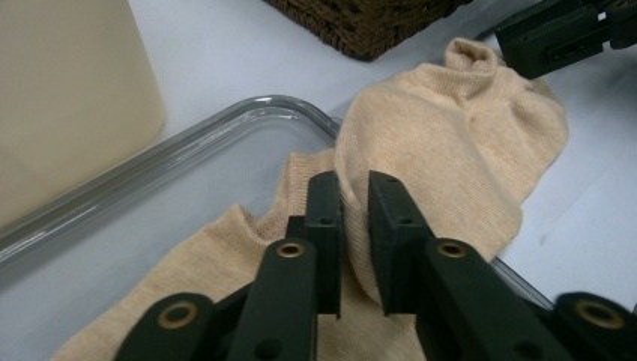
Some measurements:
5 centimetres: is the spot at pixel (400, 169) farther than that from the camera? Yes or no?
yes
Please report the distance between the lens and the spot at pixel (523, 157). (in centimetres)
It's about 13.8 centimetres away.
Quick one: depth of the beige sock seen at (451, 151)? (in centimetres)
11.4 centimetres from the camera.
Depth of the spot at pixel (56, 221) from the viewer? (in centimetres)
Roughly 12.2 centimetres.
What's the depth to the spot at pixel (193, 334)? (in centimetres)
I'd say 5.1 centimetres.
